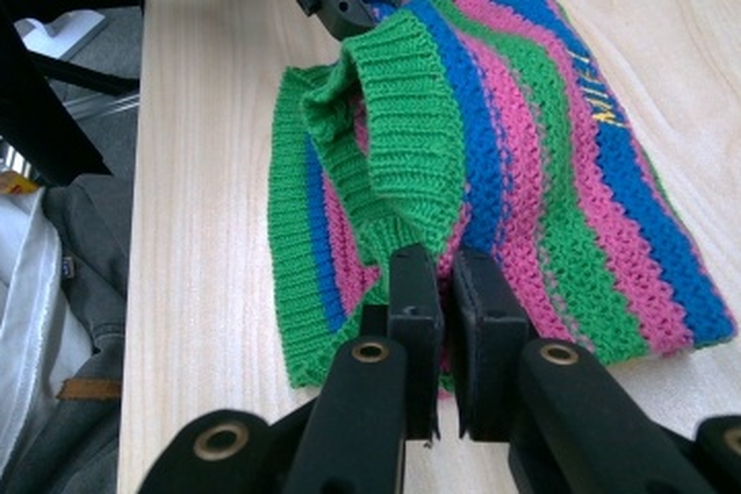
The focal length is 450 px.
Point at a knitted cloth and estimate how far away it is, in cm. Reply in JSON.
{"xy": [455, 143], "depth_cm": 9.8}
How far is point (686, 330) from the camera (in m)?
0.097
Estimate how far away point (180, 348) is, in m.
0.169
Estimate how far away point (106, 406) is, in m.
0.264
